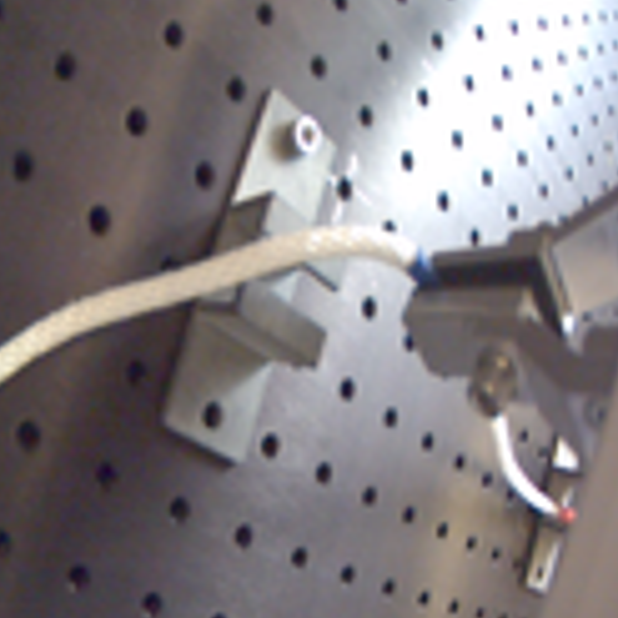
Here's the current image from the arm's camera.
> what depth is the spot at pixel <283, 399> at
(A) 0.7 inches
(B) 3.3 inches
(C) 1.6 inches
(D) 6.9 inches
(D) 6.9 inches
> Between the spot at pixel <233, 329> and the spot at pixel <439, 494>, which is further from where the shot was taken?
(A) the spot at pixel <439, 494>
(B) the spot at pixel <233, 329>
(A) the spot at pixel <439, 494>
> How far from the camera would you say the spot at pixel <258, 263> is?
(A) 2.3 inches
(B) 0.5 inches
(C) 1.1 inches
(D) 4.8 inches
(D) 4.8 inches
> Give me the depth of the spot at pixel <168, 208>.
(A) 5.9 inches
(B) 12.6 inches
(A) 5.9 inches
